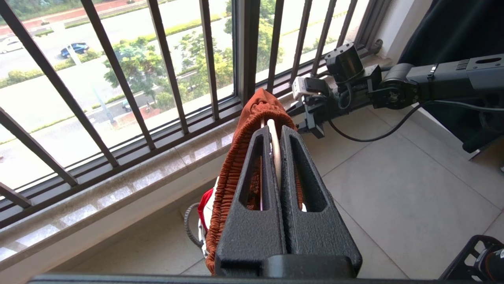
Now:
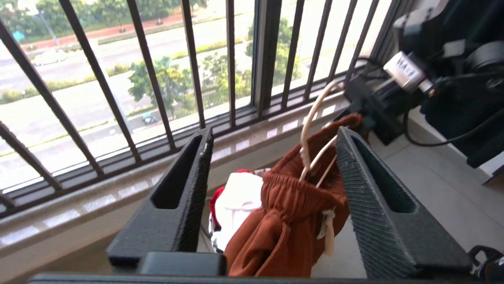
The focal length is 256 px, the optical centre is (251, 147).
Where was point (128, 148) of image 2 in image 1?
[101, 154]
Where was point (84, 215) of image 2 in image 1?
[61, 232]
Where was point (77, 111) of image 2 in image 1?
[36, 120]
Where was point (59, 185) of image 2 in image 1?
[26, 202]
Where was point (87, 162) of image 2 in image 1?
[55, 174]
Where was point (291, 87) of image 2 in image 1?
[276, 72]
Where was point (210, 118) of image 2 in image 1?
[191, 112]
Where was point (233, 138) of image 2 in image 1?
[217, 133]
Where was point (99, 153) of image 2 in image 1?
[69, 162]
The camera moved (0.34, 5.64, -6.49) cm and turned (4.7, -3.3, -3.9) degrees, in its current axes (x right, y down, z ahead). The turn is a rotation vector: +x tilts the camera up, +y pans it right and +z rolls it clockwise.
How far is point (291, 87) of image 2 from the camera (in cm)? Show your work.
Match in image 1: (276, 72)
Lens distortion: small
With the camera's turn undone = (276, 72) rotated by (-4.7, 3.3, 3.9) degrees = (295, 96)
Parallax in y = 96 - 87 = 9 px, too small to triangulate
Depth by eye: about 115.4 cm
